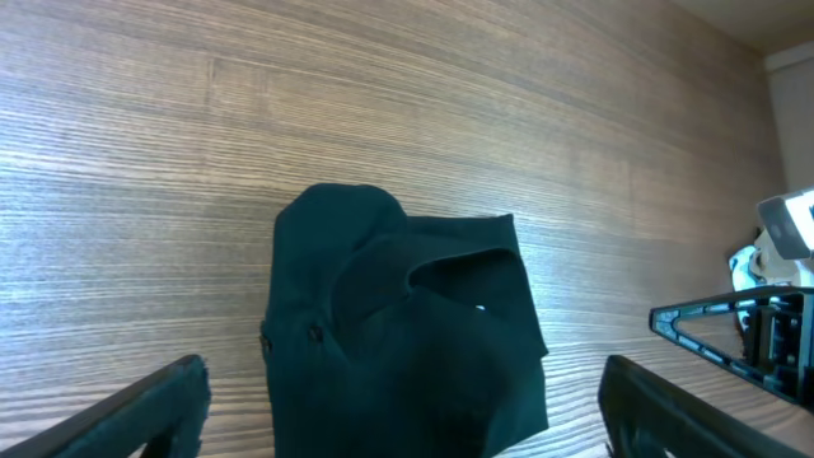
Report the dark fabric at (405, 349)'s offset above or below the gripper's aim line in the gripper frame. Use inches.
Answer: 6 inches down
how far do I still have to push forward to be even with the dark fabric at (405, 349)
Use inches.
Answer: 7 inches
